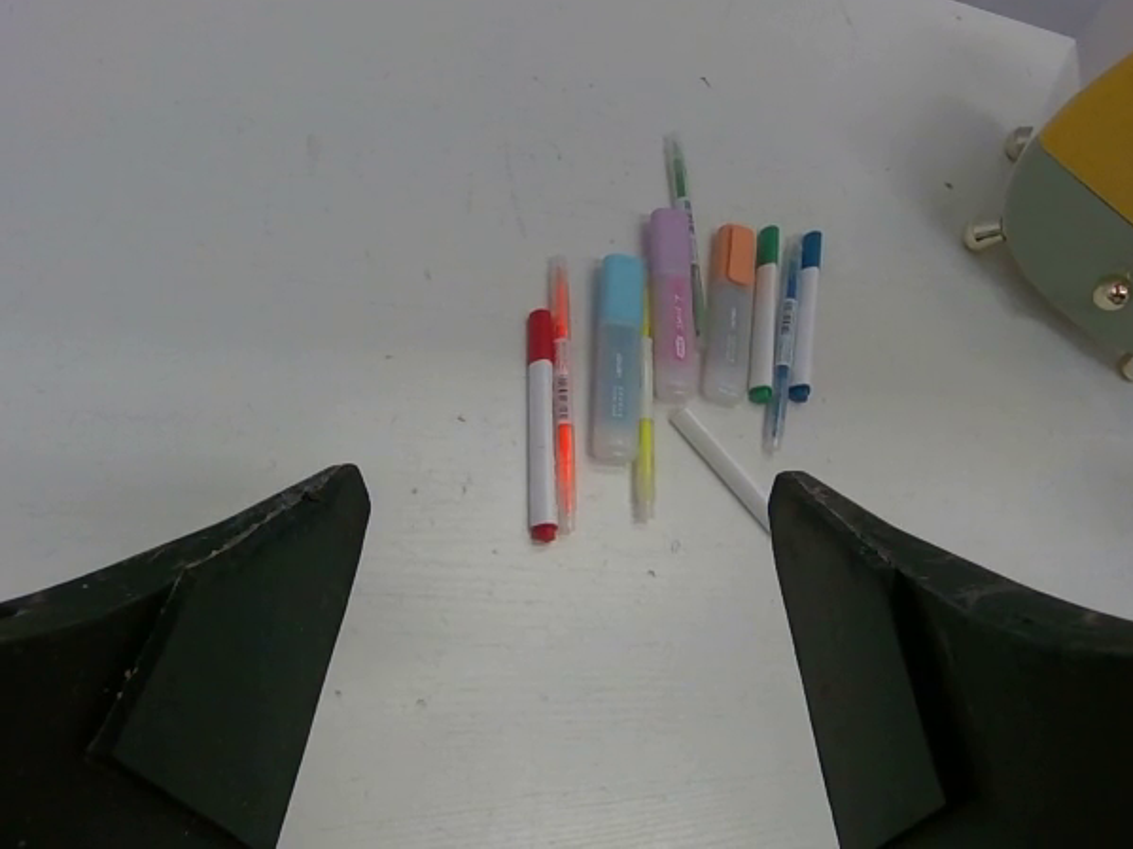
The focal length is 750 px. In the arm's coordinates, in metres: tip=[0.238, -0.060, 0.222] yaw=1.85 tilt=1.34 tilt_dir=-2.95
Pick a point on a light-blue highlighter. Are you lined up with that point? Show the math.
Light-blue highlighter: at (619, 348)
Going straight down, the gripper lands at: (421, 628)
Error right in the image ≈ 0.088 m
Error up in the image ≈ 0.148 m
Image right, in the arm's axes = (cos(yaw), sin(yaw)) = (cos(1.85), sin(1.85)) = (-0.276, 0.961)
Image up, in the arm's axes = (-sin(yaw), cos(yaw)) = (-0.961, -0.276)
Move = error right × image right + error up × image up = 0.088 × (-0.276, 0.961) + 0.148 × (-0.961, -0.276) = (-0.167, 0.044) m
Goal = tip + move = (0.238, -0.060) + (-0.167, 0.044) = (0.071, -0.016) m
Length of the move = √((-0.167)² + 0.044²) = 0.173 m
Lined up (within 0.02 m)? 0.173 ≥ 0.02, so no
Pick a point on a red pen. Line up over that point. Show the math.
Red pen: at (543, 424)
Going straight down, the gripper lands at: (421, 628)
Error right in the image ≈ 0.050 m
Error up in the image ≈ 0.101 m
Image right, in the arm's axes = (cos(yaw), sin(yaw)) = (cos(1.85), sin(1.85)) = (-0.276, 0.961)
Image up, in the arm's axes = (-sin(yaw), cos(yaw)) = (-0.961, -0.276)
Move = error right × image right + error up × image up = 0.050 × (-0.276, 0.961) + 0.101 × (-0.961, -0.276) = (-0.111, 0.020) m
Goal = tip + move = (0.238, -0.060) + (-0.111, 0.020) = (0.127, -0.040) m
Length of the move = √((-0.111)² + 0.020²) = 0.113 m
Lined up already (within 0.02 m)? 0.113 ≥ 0.02, so no
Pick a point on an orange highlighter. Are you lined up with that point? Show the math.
Orange highlighter: at (729, 311)
Going straight down, the gripper lands at: (421, 628)
Error right in the image ≈ 0.156 m
Error up in the image ≈ 0.183 m
Image right, in the arm's axes = (cos(yaw), sin(yaw)) = (cos(1.85), sin(1.85)) = (-0.276, 0.961)
Image up, in the arm's axes = (-sin(yaw), cos(yaw)) = (-0.961, -0.276)
Move = error right × image right + error up × image up = 0.156 × (-0.276, 0.961) + 0.183 × (-0.961, -0.276) = (-0.219, 0.099) m
Goal = tip + move = (0.238, -0.060) + (-0.219, 0.099) = (0.019, 0.039) m
Length of the move = √((-0.219)² + 0.099²) = 0.240 m
Lined up (within 0.02 m)? 0.240 ≥ 0.02, so no
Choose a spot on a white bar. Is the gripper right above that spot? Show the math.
White bar: at (719, 469)
Going straight down, the gripper lands at: (421, 628)
Error right in the image ≈ 0.151 m
Error up in the image ≈ 0.090 m
Image right, in the arm's axes = (cos(yaw), sin(yaw)) = (cos(1.85), sin(1.85)) = (-0.276, 0.961)
Image up, in the arm's axes = (-sin(yaw), cos(yaw)) = (-0.961, -0.276)
Move = error right × image right + error up × image up = 0.151 × (-0.276, 0.961) + 0.090 × (-0.961, -0.276) = (-0.128, 0.120) m
Goal = tip + move = (0.238, -0.060) + (-0.128, 0.120) = (0.110, 0.060) m
Length of the move = √((-0.128)² + 0.120²) = 0.175 m
Lined up (within 0.02 m)? 0.175 ≥ 0.02, so no
